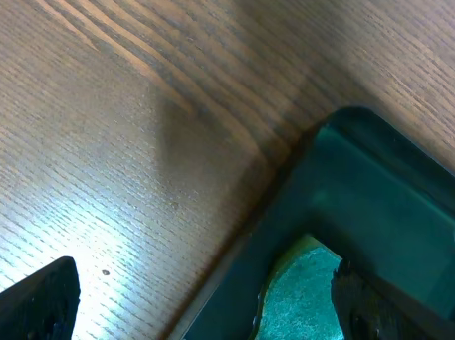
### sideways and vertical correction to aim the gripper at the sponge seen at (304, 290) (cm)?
Right by 6.0 cm, down by 8.4 cm.

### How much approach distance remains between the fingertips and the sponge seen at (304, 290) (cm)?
7.0 cm.

